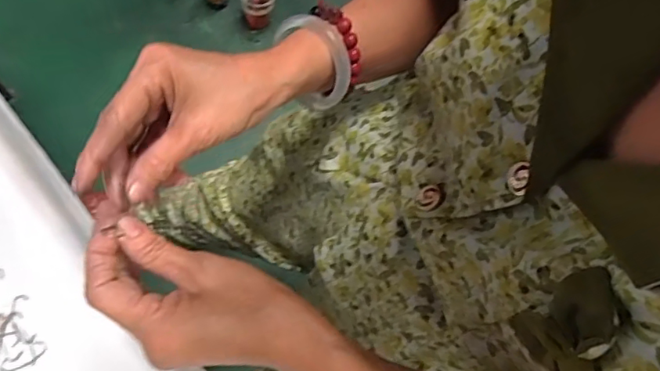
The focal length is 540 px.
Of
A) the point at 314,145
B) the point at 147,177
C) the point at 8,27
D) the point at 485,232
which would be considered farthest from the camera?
the point at 8,27

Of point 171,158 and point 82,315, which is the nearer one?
point 171,158

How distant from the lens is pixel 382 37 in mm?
386

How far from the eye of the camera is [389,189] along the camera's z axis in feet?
1.350

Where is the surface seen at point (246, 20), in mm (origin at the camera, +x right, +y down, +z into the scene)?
(-217, -422, 1396)

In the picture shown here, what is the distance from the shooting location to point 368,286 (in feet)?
1.400

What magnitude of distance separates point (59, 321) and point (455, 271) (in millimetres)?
309

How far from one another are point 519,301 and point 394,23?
0.203 metres

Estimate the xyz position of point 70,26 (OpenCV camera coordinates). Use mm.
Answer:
(-649, -399, 1315)

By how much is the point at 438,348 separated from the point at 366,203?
119 millimetres

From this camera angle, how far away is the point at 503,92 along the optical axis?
0.299 metres

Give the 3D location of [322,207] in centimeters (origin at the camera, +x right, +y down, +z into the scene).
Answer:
(-0.8, 2.0, 50.0)

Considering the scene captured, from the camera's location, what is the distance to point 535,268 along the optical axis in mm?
281

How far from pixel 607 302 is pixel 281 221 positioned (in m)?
0.402

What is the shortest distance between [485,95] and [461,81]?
0.018 meters

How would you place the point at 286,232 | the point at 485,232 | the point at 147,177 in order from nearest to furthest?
the point at 147,177
the point at 485,232
the point at 286,232

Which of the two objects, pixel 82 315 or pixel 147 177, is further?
pixel 82 315

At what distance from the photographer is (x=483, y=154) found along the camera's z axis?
316 mm

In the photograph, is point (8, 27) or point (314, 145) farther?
point (8, 27)

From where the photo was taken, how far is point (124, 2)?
4.604 feet

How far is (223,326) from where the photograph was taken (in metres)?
0.264

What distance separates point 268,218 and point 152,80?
0.360m

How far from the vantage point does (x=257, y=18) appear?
138.7cm
